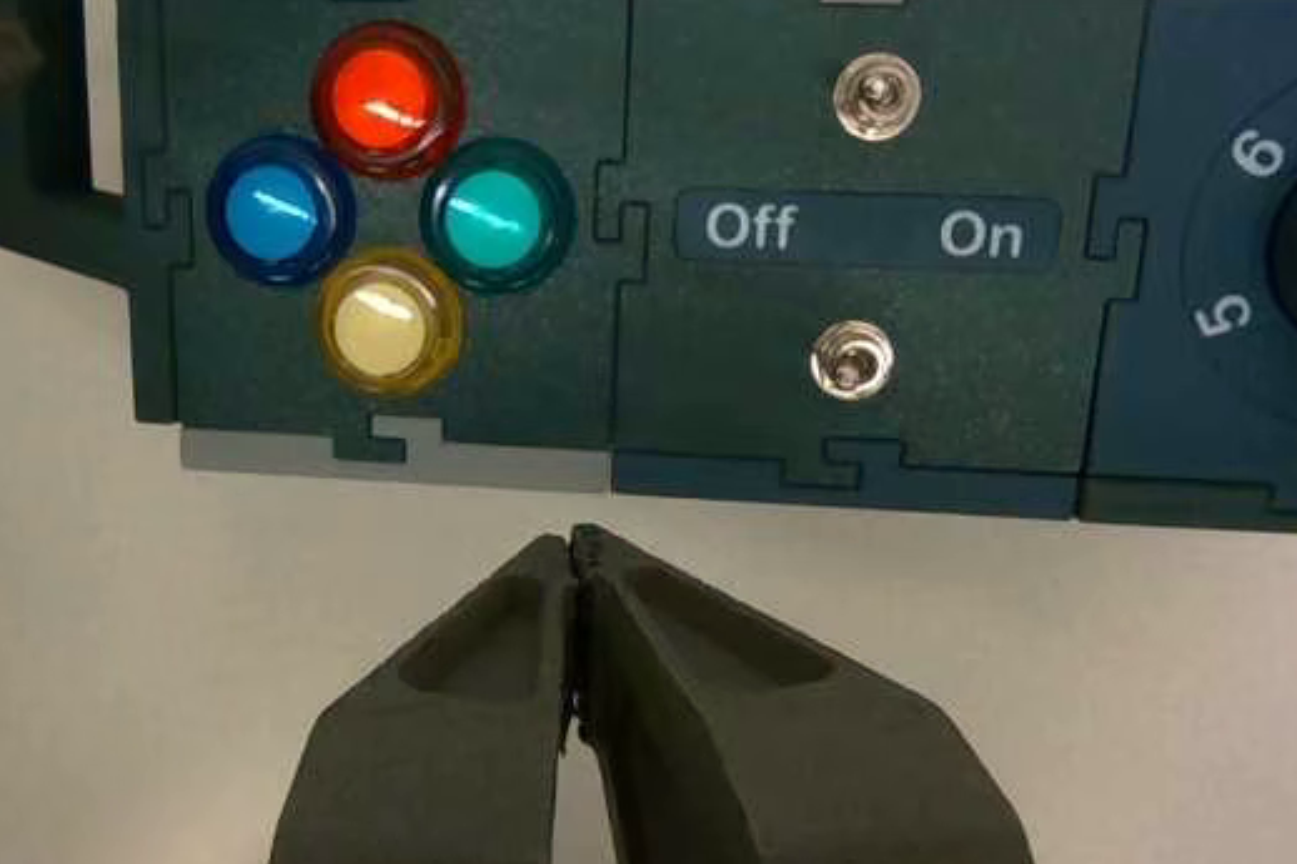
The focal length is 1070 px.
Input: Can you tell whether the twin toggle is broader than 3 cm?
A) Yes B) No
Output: B
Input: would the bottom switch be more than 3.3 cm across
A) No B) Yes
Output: A
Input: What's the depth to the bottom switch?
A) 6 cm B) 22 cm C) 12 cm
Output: B
